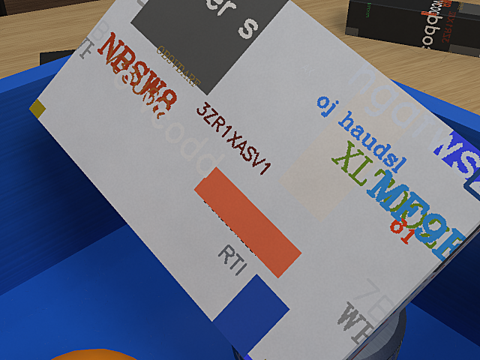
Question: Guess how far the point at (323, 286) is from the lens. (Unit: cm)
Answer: 19.5

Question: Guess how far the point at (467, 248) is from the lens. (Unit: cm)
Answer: 28.2

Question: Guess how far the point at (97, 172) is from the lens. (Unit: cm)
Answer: 23.4

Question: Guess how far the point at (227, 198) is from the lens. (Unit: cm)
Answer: 21.2

